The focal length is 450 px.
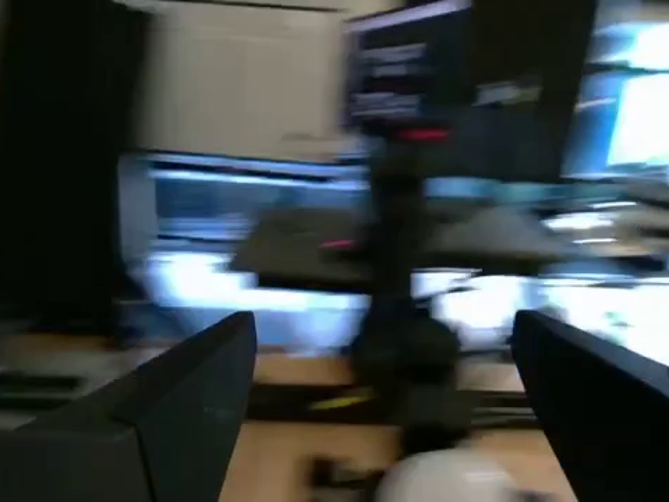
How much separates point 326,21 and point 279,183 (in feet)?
3.19

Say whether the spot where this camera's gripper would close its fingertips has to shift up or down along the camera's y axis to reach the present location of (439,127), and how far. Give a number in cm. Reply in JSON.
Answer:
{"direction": "up", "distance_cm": 29.1}

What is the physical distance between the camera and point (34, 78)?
7.653 feet

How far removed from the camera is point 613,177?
3.17 m

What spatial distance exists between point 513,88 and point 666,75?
2646 mm

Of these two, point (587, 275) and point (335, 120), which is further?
point (587, 275)

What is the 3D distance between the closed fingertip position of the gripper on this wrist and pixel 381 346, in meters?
0.52

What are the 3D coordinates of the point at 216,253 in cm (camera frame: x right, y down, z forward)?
(-79.3, 1.4, 306.6)

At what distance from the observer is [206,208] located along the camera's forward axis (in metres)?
2.99

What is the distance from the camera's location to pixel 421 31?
1023mm

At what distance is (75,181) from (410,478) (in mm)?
2651

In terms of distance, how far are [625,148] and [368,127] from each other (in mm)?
2821

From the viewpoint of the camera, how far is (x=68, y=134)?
2.39 m

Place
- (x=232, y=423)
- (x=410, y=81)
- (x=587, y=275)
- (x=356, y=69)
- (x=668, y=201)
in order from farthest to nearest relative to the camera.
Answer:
1. (x=587, y=275)
2. (x=668, y=201)
3. (x=356, y=69)
4. (x=410, y=81)
5. (x=232, y=423)

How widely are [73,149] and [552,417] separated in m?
2.77

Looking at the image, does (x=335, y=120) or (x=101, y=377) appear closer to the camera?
(x=101, y=377)

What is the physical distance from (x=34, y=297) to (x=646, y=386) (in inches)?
116.62

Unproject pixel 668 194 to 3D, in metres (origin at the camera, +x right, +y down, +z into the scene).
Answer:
(1.494, -0.253, 1.968)

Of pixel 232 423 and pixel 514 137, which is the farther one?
pixel 514 137

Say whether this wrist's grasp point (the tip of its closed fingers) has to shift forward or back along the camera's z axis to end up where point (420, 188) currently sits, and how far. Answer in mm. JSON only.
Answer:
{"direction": "forward", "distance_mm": 433}

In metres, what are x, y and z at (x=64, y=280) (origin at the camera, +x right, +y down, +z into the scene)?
(-1.465, 0.163, 2.472)

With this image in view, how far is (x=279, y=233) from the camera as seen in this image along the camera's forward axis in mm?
1181

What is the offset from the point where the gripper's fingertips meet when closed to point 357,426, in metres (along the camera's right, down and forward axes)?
(0.021, 0.244, 0.568)

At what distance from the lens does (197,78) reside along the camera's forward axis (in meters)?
2.73

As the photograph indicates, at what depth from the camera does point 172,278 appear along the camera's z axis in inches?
118.99

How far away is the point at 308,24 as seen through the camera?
2.56 meters

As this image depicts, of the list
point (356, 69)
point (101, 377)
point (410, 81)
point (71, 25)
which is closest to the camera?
point (101, 377)
